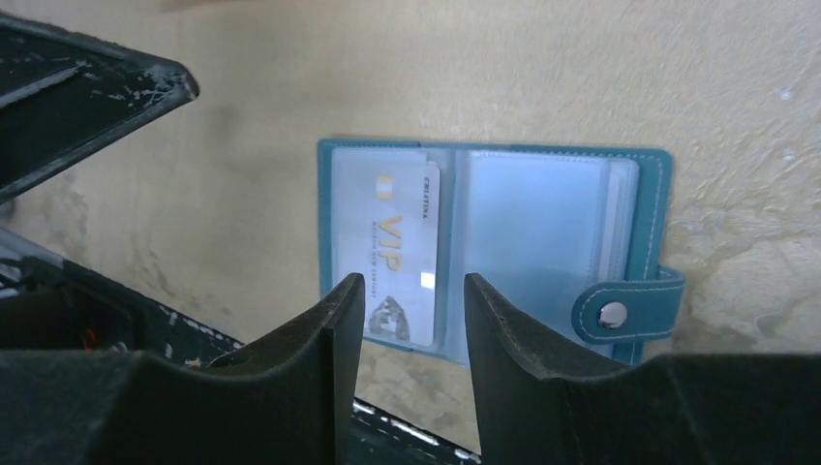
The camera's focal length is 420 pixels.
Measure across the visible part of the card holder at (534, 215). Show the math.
True size ≈ 15.9 cm
Opposite edges: (319, 248), (658, 259)
Size in pixels = √((658 - 319)² + (259 - 248)²) = 339 px
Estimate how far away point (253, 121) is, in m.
0.24
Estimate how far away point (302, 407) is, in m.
0.07
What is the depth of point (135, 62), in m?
0.14
